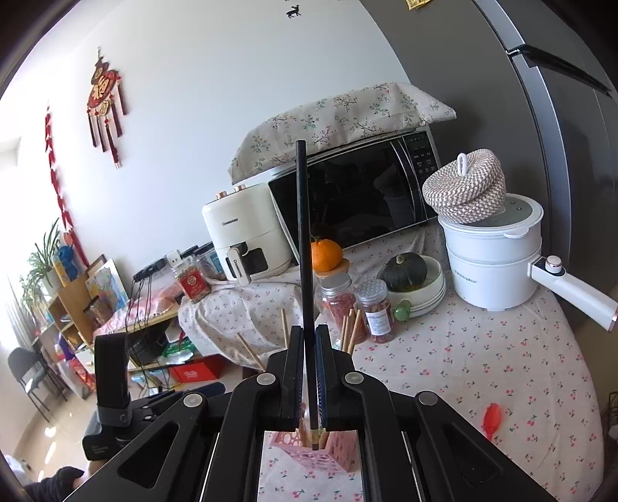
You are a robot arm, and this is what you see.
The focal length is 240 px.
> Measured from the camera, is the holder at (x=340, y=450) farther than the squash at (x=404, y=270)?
no
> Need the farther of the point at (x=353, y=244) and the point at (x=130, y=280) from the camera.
the point at (x=130, y=280)
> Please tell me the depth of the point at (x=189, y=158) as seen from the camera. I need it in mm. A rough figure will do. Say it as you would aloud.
eight hundred thirty-five millimetres
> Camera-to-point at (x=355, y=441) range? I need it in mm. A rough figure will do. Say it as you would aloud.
two hundred eighty-one millimetres
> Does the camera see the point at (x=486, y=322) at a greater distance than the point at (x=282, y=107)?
no
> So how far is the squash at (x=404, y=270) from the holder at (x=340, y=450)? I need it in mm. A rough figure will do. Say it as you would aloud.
three hundred fifty-seven millimetres
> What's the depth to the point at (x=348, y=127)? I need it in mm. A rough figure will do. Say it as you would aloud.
four hundred ninety millimetres
